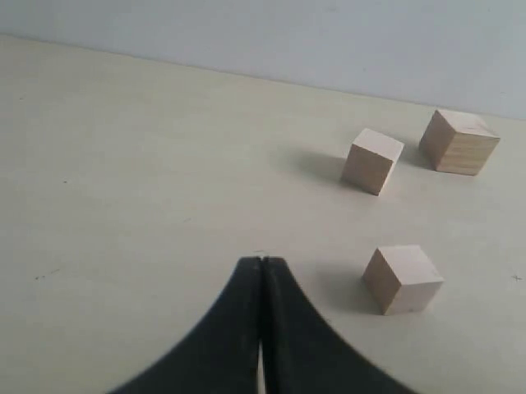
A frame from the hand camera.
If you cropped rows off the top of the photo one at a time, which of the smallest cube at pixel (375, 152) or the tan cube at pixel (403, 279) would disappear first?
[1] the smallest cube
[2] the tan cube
[1]
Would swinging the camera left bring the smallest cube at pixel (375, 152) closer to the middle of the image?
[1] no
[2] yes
[1]
